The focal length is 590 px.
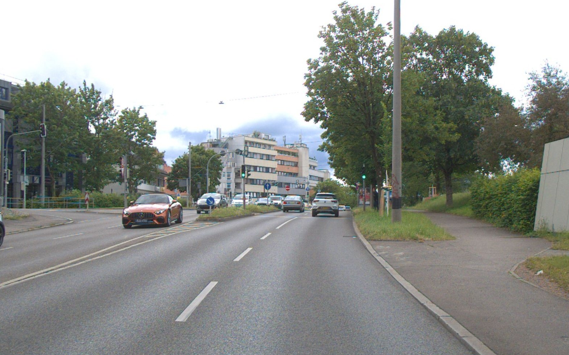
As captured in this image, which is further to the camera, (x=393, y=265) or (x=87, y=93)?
(x=87, y=93)

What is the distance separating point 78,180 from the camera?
79648 mm

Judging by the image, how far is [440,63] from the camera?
4035cm

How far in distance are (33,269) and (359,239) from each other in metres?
11.0

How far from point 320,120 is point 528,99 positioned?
35.7 ft

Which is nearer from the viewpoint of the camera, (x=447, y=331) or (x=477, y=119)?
(x=447, y=331)

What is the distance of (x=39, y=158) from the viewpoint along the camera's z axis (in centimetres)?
6356

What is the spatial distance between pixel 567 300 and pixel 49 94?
63.7m

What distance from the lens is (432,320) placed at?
7266mm

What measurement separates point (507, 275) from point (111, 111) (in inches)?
2652

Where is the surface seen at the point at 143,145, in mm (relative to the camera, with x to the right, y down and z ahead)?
(-18779, -3978, 78558)

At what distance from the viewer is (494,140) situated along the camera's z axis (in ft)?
93.6

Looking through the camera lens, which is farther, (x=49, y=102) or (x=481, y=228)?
(x=49, y=102)

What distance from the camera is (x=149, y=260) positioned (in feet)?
41.5

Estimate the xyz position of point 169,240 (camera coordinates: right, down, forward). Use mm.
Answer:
(-3432, 1787, 17495)

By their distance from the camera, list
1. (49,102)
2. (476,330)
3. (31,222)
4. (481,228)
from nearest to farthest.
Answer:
(476,330), (481,228), (31,222), (49,102)

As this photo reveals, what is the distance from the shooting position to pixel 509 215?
2358cm

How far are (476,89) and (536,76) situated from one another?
35.1 ft

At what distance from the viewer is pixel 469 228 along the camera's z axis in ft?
78.0

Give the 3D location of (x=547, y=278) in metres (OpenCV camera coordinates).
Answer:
(4.36, 1.60, 9.62)

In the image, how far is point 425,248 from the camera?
1569 cm

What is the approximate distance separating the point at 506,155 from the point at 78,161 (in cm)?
5531

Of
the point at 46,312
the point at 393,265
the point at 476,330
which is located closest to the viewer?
the point at 476,330
